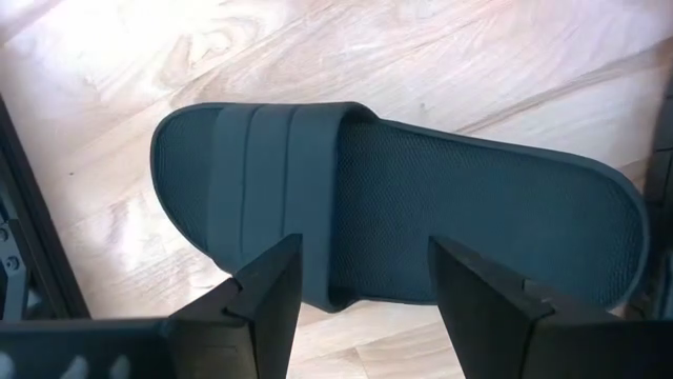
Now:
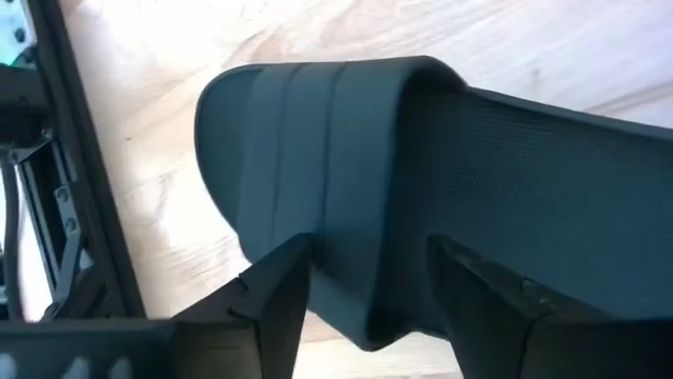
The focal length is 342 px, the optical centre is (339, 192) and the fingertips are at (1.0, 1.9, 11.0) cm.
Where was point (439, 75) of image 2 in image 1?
[362, 114]
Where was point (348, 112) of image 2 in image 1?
[302, 143]
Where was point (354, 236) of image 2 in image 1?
[310, 236]
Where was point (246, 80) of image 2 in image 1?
[208, 117]
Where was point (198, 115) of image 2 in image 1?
[154, 148]
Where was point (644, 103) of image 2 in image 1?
[495, 123]
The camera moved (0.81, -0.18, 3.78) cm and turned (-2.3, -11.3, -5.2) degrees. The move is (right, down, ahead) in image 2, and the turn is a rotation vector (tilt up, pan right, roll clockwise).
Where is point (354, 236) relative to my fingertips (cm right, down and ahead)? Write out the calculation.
In image 1: (310, 236)
Lens distortion: small, but the point shifts too little to triangulate reliably
Depth ≈ 11.0 cm
Right of the camera = (x - centre x) * depth / focal length = (354 - 339) * 11.0 / 342 = 0.5 cm
Down from the camera = (y - centre y) * depth / focal length = (236 - 192) * 11.0 / 342 = 1.4 cm
Offset = (right, down, depth) - fingertips = (0.5, 1.4, 11.0) - (1.0, 1.9, 11.0) = (-0.5, -0.5, 0.0) cm
Would the fingertips close on that exact spot? yes
